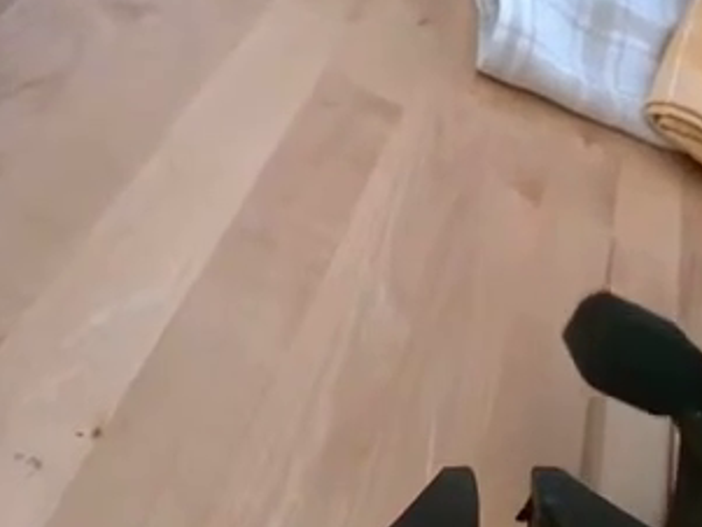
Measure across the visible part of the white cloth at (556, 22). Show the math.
Real size ≈ 13.6 cm
Edges: (476, 3), (662, 47)
Size in pixels = √((662 − 476)² + (47 − 3)²) = 191 px
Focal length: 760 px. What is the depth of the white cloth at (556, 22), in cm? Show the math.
Depth = focal length × real size ÷ size in pixels = 760 × 13.6 ÷ 191 = 54.1 cm
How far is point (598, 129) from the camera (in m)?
0.506
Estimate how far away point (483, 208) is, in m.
0.419
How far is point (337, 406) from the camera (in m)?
0.318
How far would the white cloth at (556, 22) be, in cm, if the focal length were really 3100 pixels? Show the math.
Depth = focal length × real size ÷ size in pixels = 3100 × 13.6 ÷ 191 = 220.7 cm
